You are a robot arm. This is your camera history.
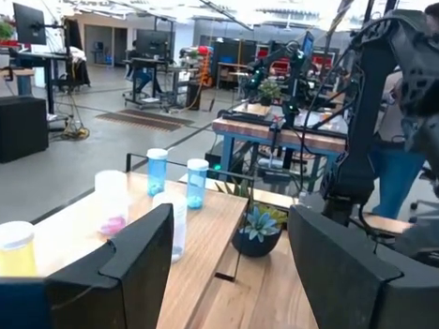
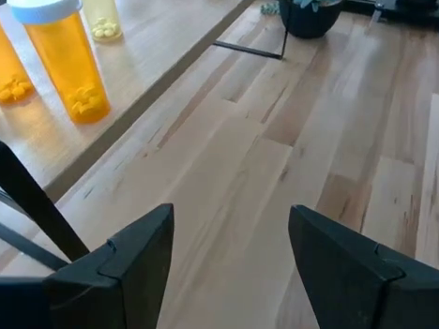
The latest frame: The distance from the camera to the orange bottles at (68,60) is 14 centimetres.
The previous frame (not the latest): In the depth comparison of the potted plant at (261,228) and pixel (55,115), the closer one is the potted plant at (261,228).
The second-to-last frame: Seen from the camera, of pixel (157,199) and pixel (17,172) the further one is pixel (17,172).
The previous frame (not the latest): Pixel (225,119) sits 188 centimetres from the camera.
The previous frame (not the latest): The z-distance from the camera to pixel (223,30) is 474 centimetres.
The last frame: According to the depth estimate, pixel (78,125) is 16 centimetres from the camera.
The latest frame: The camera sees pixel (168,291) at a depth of 25 centimetres.
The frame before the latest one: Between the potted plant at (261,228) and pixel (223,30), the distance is 476 centimetres.
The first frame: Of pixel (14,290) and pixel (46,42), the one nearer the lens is pixel (14,290).
